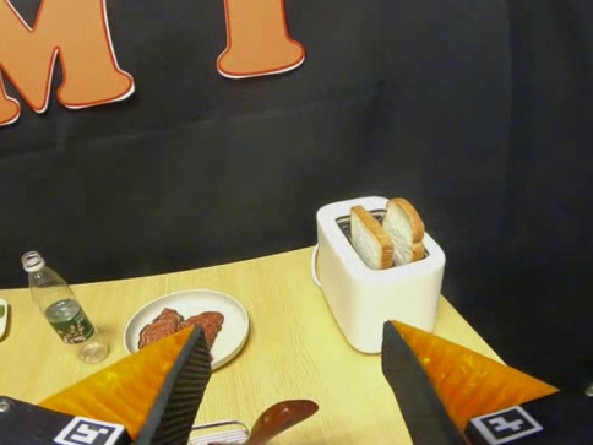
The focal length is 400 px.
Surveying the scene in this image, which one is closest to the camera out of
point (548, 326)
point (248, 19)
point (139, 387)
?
point (139, 387)

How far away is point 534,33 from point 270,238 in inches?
32.30

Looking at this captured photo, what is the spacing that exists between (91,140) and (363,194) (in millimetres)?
591

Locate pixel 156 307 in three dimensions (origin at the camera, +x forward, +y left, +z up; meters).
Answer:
(0.651, 0.243, -0.177)

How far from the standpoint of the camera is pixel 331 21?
0.645 m

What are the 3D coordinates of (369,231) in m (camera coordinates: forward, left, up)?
(0.481, -0.090, -0.014)

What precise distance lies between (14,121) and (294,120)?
57.6 cm

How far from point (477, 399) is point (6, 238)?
3.231 feet

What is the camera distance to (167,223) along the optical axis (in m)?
0.801

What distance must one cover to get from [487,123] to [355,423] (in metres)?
0.775

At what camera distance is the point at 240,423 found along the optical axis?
14.12 inches

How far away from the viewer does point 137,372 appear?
0.372ft

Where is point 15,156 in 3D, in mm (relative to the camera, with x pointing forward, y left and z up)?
(648, 581, 128)

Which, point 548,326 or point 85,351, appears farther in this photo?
point 548,326

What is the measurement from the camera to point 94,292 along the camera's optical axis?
2.388ft

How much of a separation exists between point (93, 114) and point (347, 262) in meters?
0.549

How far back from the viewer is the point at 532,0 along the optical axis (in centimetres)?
64.2

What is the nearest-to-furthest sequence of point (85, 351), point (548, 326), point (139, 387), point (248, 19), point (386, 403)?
point (139, 387) < point (386, 403) < point (85, 351) < point (248, 19) < point (548, 326)

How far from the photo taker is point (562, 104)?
682 mm

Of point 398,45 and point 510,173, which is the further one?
point 510,173

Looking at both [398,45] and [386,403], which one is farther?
[398,45]

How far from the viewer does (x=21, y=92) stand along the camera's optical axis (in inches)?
22.74

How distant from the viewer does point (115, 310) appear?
676 millimetres
